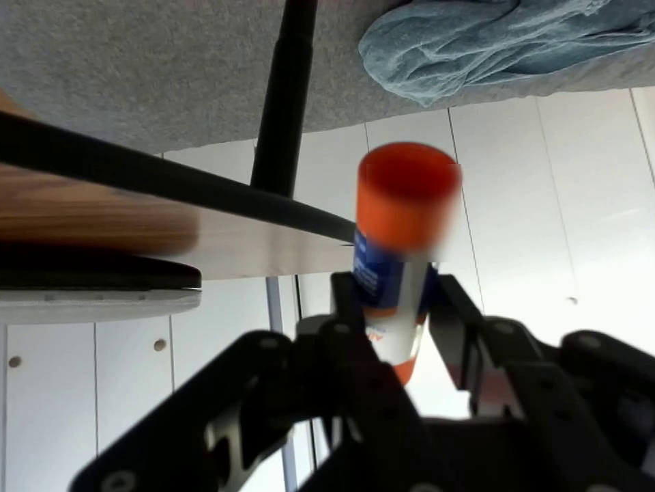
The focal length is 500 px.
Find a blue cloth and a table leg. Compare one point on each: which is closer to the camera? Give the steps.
Blue cloth: pixel (479, 47), depth ≈ 74.0 cm
Table leg: pixel (283, 103), depth ≈ 37.2 cm
Comparison: 37.2 < 74.0
Answer: table leg
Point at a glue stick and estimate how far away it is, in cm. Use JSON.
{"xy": [386, 273], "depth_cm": 14.5}
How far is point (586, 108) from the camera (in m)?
2.126
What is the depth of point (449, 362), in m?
0.148
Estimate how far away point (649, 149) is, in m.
2.054
